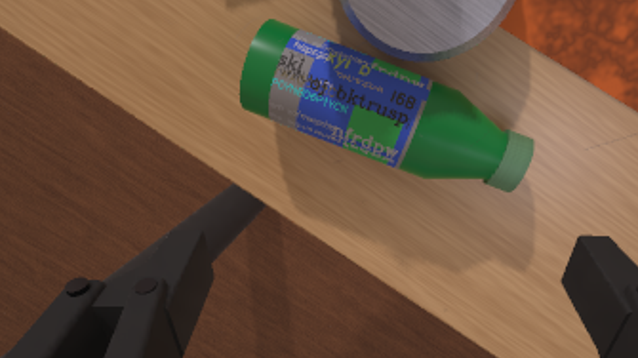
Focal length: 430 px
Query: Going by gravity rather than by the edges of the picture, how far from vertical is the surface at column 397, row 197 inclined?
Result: 90 deg
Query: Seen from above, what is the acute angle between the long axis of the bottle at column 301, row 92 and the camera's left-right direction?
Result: 18 deg
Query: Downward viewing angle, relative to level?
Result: 68 deg
